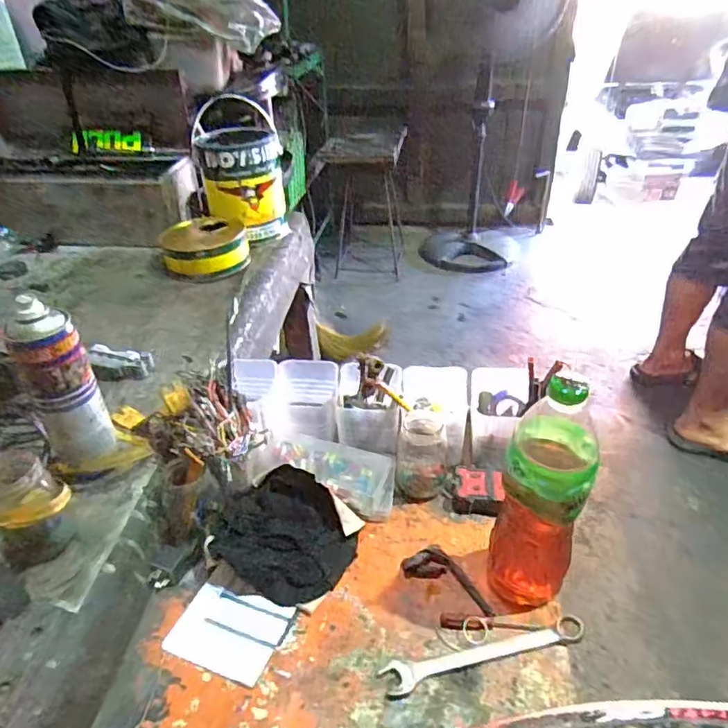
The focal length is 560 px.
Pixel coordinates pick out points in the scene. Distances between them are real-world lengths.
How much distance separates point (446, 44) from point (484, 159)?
0.480 meters

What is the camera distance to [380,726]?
49.9 centimetres

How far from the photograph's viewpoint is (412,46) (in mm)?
2249

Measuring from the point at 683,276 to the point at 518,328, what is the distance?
55.7cm

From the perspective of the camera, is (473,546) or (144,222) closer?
(473,546)

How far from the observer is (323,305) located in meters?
2.074

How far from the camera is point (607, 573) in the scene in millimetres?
1152

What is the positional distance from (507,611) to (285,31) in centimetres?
198.8

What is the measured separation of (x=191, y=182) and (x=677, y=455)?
136.1 cm

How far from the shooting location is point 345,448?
72.4cm

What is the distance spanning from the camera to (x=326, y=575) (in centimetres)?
62.0

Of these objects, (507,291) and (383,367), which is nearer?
(383,367)

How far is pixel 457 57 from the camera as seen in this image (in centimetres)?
223.8

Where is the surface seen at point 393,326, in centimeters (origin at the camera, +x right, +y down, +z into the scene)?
(10.1, -12.7, 190.5)

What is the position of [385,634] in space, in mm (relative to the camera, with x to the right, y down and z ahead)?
(22, 278, 571)

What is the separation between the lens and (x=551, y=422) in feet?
1.754

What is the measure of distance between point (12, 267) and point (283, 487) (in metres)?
0.787

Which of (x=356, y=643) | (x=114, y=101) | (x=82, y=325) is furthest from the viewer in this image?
(x=114, y=101)

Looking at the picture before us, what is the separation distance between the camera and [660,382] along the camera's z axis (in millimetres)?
1621

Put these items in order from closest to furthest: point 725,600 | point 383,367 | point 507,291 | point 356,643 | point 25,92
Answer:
point 356,643, point 383,367, point 725,600, point 25,92, point 507,291

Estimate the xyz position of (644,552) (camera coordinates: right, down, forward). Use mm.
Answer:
(593, 398, 1176)

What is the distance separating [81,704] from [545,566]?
0.448 metres
